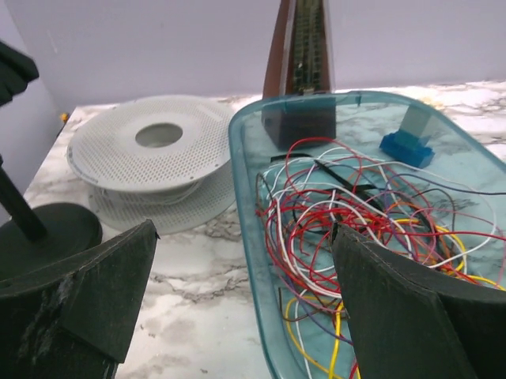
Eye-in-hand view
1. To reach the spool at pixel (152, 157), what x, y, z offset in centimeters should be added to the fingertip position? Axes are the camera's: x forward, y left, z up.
[17.9, 10.3, 5.7]
